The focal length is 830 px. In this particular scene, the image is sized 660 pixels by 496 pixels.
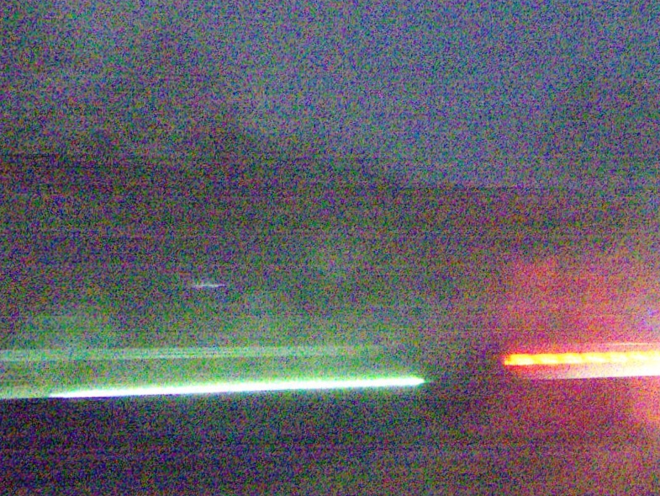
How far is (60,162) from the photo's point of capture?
33786mm

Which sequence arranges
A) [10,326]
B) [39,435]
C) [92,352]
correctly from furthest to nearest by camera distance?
[10,326]
[92,352]
[39,435]

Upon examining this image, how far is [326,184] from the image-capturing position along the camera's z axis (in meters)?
37.3

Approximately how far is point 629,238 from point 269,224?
2000 centimetres

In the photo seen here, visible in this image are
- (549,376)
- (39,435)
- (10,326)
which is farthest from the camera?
(10,326)

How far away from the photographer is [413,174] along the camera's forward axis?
3835 cm

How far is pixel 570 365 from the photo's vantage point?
543cm

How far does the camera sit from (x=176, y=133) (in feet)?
108

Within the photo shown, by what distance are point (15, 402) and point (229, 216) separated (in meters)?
31.8

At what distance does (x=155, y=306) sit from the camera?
2986 cm

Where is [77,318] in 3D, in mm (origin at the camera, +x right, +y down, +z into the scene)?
(-7858, 2200, 27952)

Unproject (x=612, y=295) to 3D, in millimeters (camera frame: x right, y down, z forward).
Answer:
(13627, 2137, 38330)

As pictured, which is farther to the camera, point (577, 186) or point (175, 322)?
point (577, 186)

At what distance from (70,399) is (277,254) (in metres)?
30.2

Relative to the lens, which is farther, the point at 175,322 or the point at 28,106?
the point at 28,106

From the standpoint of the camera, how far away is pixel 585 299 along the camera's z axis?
123 feet

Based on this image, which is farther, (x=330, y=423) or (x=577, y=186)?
(x=577, y=186)

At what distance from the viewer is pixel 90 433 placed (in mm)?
4332

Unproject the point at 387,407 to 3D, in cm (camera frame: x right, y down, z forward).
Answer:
(35, 92, 494)

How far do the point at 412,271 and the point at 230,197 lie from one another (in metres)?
8.18

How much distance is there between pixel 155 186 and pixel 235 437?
1113 inches

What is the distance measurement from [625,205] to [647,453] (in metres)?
42.9

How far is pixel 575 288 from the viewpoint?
37.7 metres
